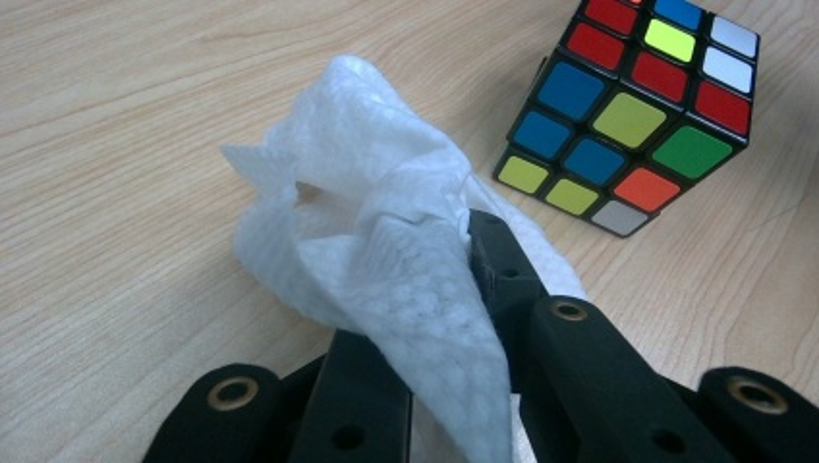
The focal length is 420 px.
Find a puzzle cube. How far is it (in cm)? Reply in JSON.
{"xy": [632, 122], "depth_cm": 11.3}
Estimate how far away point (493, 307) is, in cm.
7.4
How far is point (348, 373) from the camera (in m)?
0.062
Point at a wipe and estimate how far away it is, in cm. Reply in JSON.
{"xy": [350, 244], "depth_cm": 7.6}
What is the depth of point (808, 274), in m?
0.161
